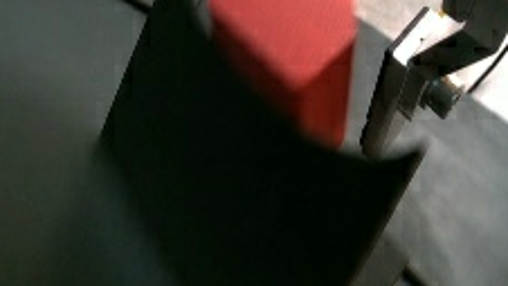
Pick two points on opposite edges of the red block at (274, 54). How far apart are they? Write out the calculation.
Actual size ~ 4.5 cm
Endpoints: (225, 54), (351, 54)
Size in pixels = 351 - 225 = 126 px
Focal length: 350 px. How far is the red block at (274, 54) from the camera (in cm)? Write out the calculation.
Depth = focal length * actual size / size in pixels = 350 * 4.5 / 126 = 12.5 cm
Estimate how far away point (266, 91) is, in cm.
11.8
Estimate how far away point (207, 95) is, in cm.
13.1
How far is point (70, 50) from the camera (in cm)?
21.3
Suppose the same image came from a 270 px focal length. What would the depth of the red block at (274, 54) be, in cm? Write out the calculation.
Depth = focal length * actual size / size in pixels = 270 * 4.5 / 126 = 9.6 cm
